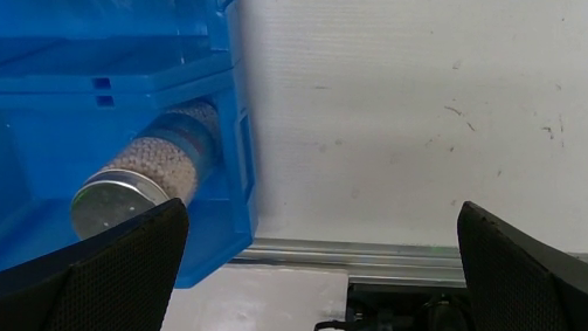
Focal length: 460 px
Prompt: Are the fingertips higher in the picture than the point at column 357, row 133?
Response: No.

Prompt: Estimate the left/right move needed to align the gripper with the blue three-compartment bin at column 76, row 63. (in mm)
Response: About 170mm to the left.

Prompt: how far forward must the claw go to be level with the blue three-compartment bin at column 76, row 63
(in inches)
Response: 6.2in along the approach axis.

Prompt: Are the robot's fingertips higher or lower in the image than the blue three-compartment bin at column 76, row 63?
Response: In the image, the robot's fingertips appear lower than the blue three-compartment bin at column 76, row 63.

